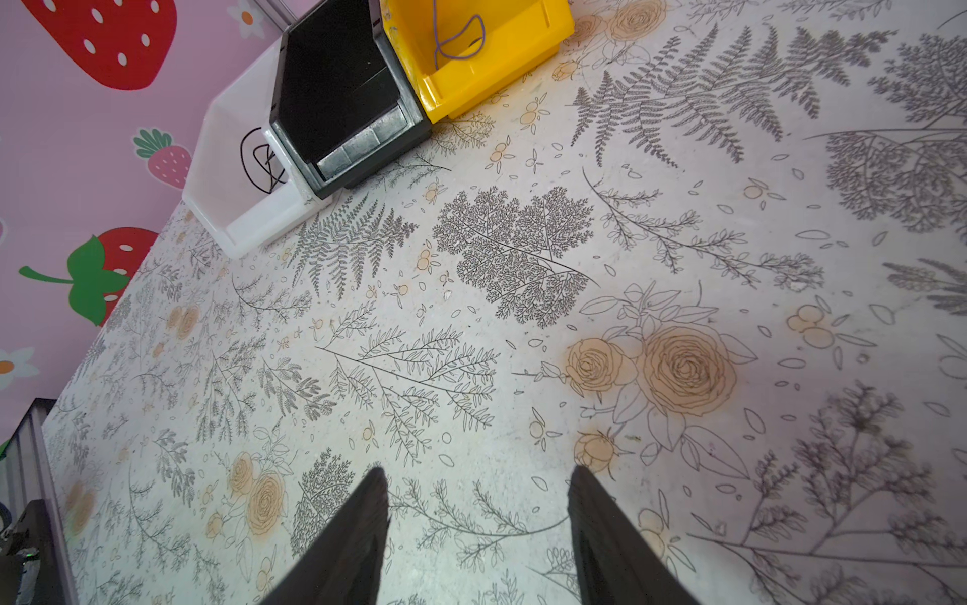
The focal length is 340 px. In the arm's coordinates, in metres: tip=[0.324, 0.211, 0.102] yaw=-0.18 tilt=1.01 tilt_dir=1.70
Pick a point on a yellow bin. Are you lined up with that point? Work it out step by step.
Yellow bin: at (529, 26)
Where the gripper would land if it went straight down: (554, 483)
Gap right in the image: about 0.025 m, after correcting for the viewing angle (in raw pixels, the point is left of the landing spot)
Gap up in the image: about 0.267 m
Image right, in the arm's axes = (cos(yaw), sin(yaw)) = (cos(-0.18), sin(-0.18)) = (0.984, -0.179)
Image up, in the arm's axes = (-sin(yaw), cos(yaw)) = (0.179, 0.984)
Move = gap right * image right + gap up * image up = 0.025 * (0.984, -0.179) + 0.267 * (0.179, 0.984) = (0.072, 0.258) m
Goal = tip + move = (0.324, 0.211) + (0.072, 0.258) = (0.396, 0.469) m
Distance to move = sqrt(0.072^2 + 0.258^2) = 0.268 m
Lined up (within 0.02 m)? 0.268 >= 0.02, so no
